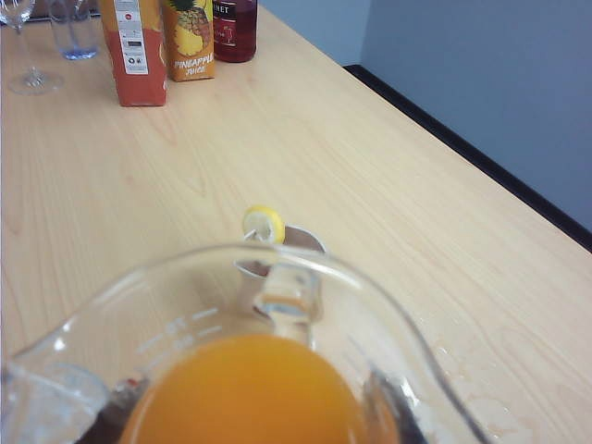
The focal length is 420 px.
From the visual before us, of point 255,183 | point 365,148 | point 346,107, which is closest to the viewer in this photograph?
point 255,183

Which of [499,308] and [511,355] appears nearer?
[511,355]

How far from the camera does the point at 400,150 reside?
25.16 inches

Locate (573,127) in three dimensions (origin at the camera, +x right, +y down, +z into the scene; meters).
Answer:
(1.018, -0.350, 1.582)

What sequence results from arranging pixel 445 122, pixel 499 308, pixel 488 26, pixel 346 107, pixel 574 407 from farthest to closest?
pixel 445 122 > pixel 488 26 > pixel 346 107 > pixel 499 308 > pixel 574 407

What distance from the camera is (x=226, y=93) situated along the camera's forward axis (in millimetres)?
710

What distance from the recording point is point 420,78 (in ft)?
7.29

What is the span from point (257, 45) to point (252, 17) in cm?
10.4

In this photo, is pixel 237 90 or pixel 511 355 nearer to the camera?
pixel 511 355

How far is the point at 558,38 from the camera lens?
1.54 metres

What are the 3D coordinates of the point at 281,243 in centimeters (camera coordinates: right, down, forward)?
(-1.6, 1.9, 34.7)

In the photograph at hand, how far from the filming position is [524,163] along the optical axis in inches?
71.03

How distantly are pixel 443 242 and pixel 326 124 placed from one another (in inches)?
10.91

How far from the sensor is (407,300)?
0.44 meters

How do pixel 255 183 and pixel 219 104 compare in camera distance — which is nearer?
pixel 255 183

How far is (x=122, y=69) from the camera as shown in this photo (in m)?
0.60

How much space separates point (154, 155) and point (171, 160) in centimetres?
2.5

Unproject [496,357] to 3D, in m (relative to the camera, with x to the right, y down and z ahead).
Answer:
(0.184, 0.129, 0.399)

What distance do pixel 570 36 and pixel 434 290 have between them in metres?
1.52

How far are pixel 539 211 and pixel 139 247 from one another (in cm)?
179.2

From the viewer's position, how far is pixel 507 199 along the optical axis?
1.899 feet

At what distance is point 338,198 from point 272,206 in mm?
87

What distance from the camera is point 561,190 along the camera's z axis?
1.68m
